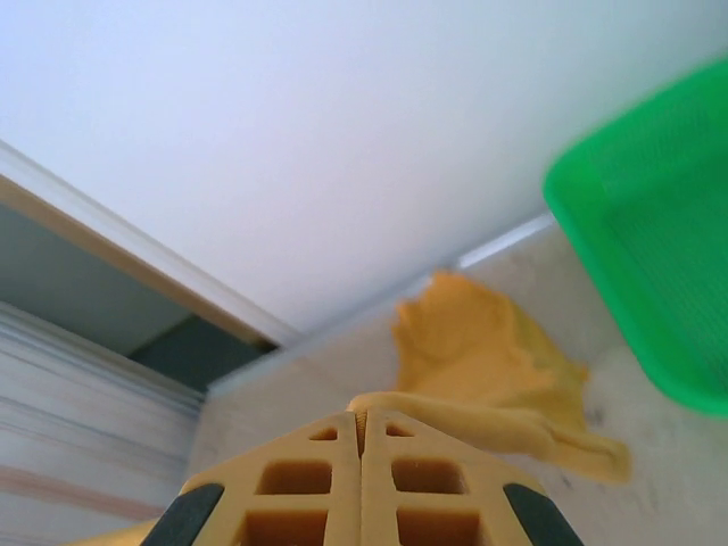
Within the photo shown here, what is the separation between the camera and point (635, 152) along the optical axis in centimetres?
56.3

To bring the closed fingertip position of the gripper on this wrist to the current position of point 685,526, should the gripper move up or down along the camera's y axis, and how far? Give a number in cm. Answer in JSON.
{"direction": "down", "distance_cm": 18.6}

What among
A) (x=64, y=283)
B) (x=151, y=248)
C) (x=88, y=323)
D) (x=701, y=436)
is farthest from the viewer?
(x=88, y=323)

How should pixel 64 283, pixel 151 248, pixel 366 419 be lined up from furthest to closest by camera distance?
pixel 64 283, pixel 151 248, pixel 366 419

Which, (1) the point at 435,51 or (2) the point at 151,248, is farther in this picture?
(2) the point at 151,248

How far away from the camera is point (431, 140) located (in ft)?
2.12

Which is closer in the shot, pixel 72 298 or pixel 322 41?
pixel 322 41

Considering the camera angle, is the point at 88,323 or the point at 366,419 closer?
the point at 366,419

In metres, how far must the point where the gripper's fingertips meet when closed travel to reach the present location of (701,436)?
0.46

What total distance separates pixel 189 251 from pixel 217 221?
4.20 inches

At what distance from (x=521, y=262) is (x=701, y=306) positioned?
0.23m

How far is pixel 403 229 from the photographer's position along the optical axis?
30.33 inches

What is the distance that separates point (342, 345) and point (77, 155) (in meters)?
0.52

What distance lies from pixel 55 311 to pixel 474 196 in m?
3.51

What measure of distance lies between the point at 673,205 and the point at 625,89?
6.71 inches

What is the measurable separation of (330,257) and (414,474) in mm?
758

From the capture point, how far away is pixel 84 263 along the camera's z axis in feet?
9.50

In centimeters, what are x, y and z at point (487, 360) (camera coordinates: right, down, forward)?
(16.7, 11.9, 59.2)

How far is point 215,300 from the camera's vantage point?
36.27 inches

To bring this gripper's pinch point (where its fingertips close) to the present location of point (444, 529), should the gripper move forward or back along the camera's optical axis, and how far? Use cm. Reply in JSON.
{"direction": "back", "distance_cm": 3.3}

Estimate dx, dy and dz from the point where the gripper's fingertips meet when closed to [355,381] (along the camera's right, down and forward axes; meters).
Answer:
(-0.010, 0.151, 0.649)

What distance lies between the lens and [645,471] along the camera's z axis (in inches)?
16.60

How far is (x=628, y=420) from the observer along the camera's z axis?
1.488ft

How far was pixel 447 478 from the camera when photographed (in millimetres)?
73

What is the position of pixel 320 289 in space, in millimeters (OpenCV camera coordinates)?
(-82, 38, 895)

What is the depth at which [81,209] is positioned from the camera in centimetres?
74.8

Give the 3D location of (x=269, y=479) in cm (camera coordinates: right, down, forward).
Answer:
(-1.4, 3.3, 7.0)
